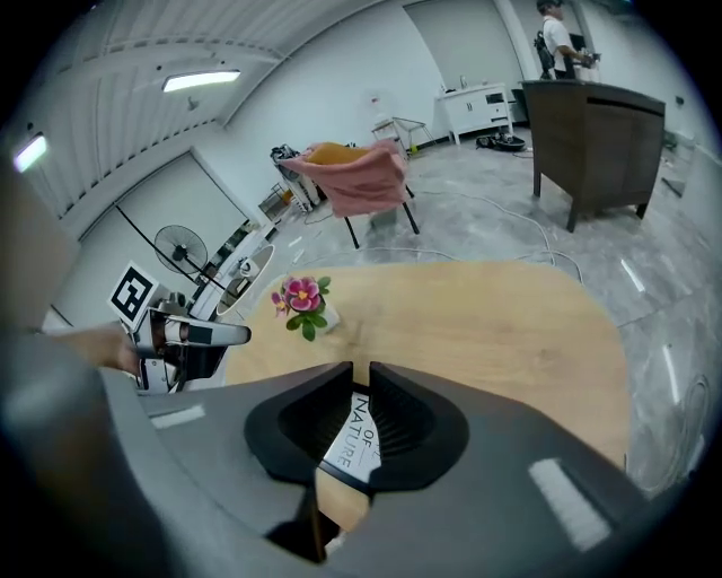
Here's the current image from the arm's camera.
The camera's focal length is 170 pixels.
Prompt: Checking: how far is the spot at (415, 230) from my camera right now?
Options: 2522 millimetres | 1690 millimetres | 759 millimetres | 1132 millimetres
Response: 1132 millimetres

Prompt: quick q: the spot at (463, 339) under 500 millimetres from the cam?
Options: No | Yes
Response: Yes

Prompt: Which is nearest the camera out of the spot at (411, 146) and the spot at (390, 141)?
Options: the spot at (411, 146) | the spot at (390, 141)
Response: the spot at (390, 141)

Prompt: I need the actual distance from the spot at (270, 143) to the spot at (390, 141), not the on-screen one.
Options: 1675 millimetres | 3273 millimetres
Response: 3273 millimetres

